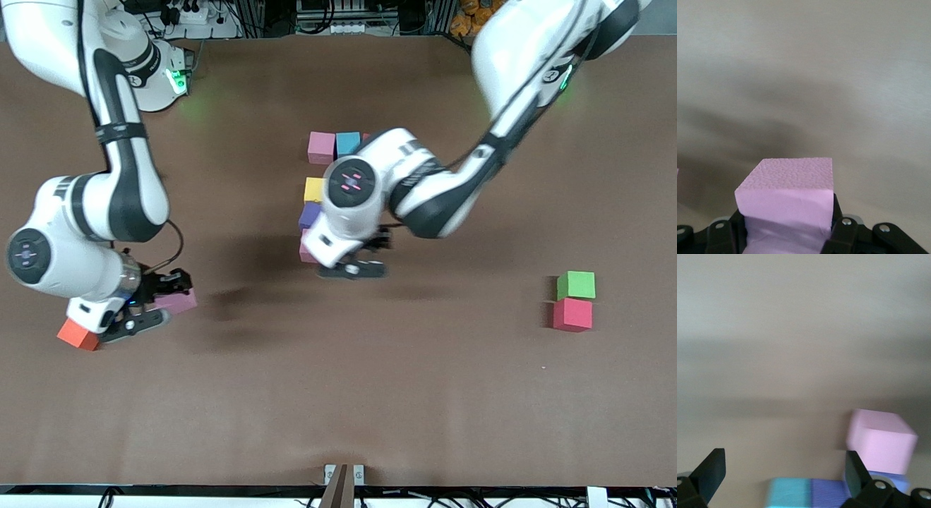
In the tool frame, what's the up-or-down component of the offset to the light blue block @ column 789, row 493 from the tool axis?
124 mm down
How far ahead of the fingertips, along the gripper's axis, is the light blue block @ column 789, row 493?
145 mm
